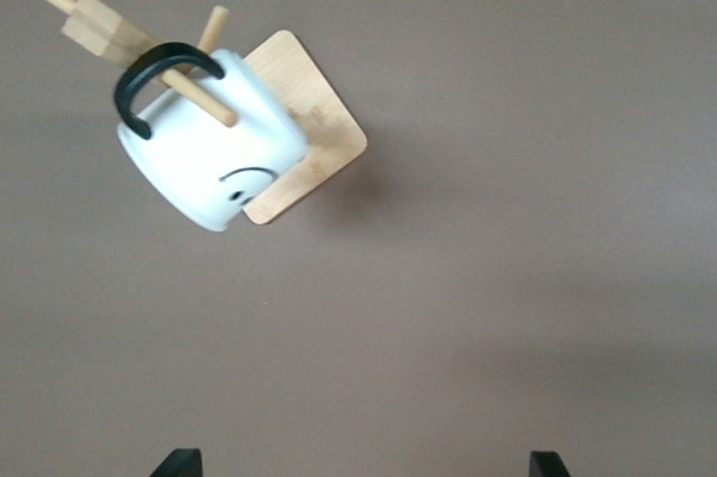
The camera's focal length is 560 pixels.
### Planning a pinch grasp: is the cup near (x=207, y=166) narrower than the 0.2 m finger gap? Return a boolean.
True

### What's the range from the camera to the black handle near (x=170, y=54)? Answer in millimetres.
Somewhere near 304 mm.

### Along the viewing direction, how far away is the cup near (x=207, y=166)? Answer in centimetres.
Estimated at 32.9 cm.

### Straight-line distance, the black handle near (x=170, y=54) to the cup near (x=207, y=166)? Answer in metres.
That's roughly 0.063 m.

